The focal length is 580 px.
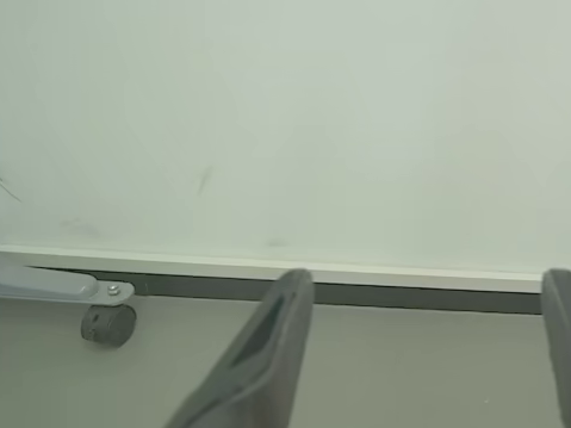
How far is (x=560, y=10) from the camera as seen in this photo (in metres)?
0.588

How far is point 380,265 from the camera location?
78.3cm

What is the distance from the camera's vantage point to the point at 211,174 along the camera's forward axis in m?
0.765

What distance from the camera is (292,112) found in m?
0.705

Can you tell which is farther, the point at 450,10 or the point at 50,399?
the point at 50,399

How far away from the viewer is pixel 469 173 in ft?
2.282

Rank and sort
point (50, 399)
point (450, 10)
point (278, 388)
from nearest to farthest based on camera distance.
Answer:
point (278, 388), point (450, 10), point (50, 399)

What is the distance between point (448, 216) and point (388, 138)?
0.427ft

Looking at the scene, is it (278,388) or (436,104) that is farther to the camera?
(436,104)

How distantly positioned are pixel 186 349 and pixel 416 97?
428 mm

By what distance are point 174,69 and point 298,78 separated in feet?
0.456

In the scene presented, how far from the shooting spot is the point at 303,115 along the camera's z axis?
704mm

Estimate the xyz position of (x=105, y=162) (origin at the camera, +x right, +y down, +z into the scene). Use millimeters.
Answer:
(-214, -61, 784)

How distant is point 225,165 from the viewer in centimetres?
75.4

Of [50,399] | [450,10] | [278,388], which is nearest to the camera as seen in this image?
[278,388]

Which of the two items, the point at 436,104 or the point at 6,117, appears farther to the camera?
the point at 6,117

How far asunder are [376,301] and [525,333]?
0.712ft

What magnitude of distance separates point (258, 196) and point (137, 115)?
6.51 inches

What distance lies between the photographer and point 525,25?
60.3 cm

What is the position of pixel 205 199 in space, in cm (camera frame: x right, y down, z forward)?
(-9.6, -1.8, 78.3)

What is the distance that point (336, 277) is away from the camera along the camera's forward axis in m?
0.793

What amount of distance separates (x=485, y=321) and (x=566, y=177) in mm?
239

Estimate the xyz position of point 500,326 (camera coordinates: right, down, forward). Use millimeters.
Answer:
(301, 157, 770)
